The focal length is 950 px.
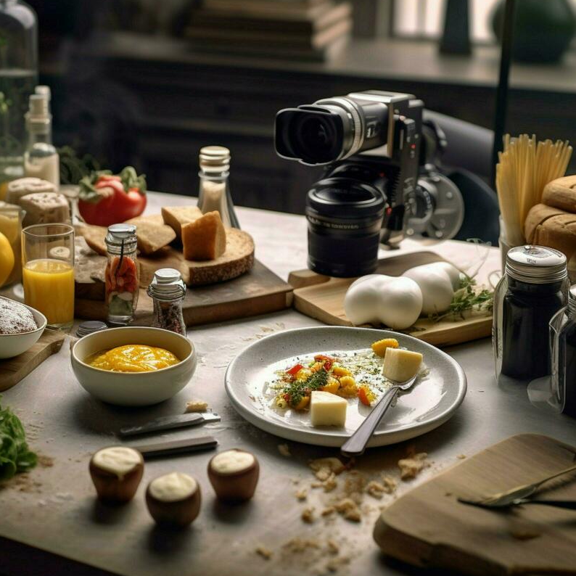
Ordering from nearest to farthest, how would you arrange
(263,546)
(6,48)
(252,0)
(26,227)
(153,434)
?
(263,546)
(153,434)
(26,227)
(6,48)
(252,0)

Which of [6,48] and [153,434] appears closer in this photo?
[153,434]

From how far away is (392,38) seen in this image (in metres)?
3.72

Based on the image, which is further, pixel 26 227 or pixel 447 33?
pixel 447 33

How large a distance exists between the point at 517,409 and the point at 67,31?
2.64 meters

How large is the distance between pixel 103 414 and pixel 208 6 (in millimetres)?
2386

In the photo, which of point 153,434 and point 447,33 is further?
point 447,33

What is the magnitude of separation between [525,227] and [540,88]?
176 cm

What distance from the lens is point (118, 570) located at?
2.86 ft

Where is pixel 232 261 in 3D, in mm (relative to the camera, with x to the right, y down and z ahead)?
(-89, -43, 1528)

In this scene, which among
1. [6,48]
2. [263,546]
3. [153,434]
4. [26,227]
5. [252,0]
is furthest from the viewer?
[252,0]

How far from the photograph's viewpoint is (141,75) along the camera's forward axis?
3304mm

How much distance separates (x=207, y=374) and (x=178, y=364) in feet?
0.48

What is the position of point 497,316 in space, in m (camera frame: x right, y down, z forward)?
(0.28, 0.04, 1.26)

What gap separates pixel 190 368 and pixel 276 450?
0.50 feet

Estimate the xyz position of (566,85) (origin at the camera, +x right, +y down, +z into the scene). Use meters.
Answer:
(0.88, -0.64, 3.01)

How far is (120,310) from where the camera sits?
1.38 m

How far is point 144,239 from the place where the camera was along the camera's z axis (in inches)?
60.6

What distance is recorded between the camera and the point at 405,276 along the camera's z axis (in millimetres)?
1442

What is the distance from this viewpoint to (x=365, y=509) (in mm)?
973

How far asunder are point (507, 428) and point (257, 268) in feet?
1.90

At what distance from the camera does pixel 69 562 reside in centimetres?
89

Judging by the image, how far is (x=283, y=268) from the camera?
167cm
